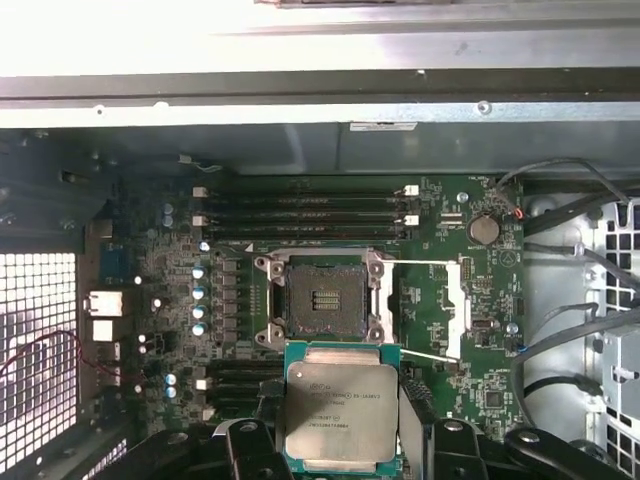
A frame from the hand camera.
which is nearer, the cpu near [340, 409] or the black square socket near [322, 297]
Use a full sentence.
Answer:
Of the two, the cpu near [340, 409] and the black square socket near [322, 297], the one nearest the camera is the cpu.
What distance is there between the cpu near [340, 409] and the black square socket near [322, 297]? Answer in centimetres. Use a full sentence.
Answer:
The estimated distance from the black square socket near [322, 297] to the cpu near [340, 409] is 14.2 cm.
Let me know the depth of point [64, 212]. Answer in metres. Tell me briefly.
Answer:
The distance between the lens and point [64, 212] is 0.220 m.
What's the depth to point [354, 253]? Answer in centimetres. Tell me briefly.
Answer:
The distance between the lens and point [354, 253] is 28.9 cm.
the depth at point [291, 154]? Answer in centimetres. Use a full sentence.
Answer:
From the viewpoint of this photo, point [291, 154] is 23.8 cm away.
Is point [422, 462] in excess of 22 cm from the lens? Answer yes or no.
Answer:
No
